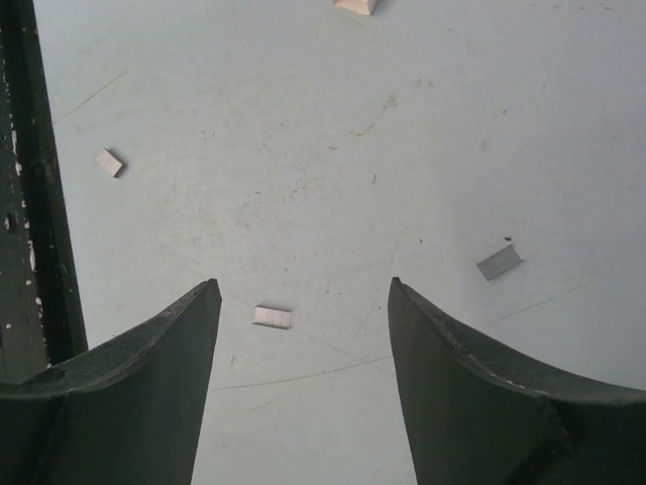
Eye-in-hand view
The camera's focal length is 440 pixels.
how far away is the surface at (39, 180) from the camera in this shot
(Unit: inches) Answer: Depth: 13.9 inches.
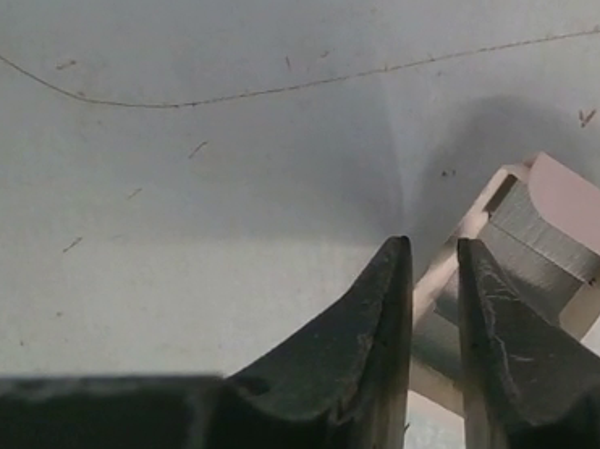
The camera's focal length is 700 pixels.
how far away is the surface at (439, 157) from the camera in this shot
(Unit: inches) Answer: Depth: 5.7 inches.
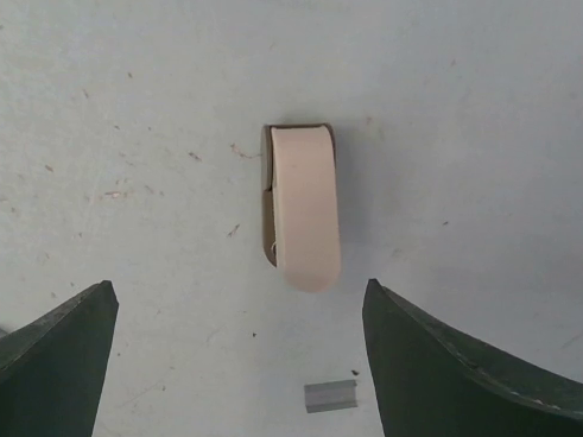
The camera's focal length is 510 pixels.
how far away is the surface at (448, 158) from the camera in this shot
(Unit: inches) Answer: Depth: 9.2 inches.
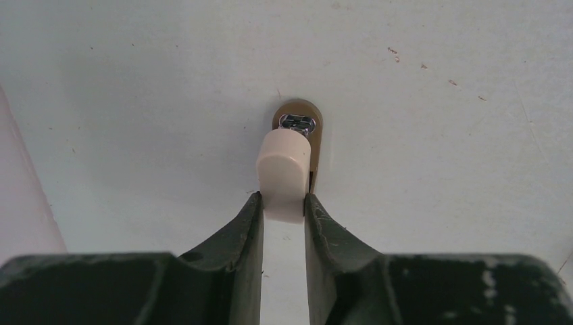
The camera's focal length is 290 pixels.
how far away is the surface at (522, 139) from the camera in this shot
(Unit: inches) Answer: Depth: 5.3 inches.
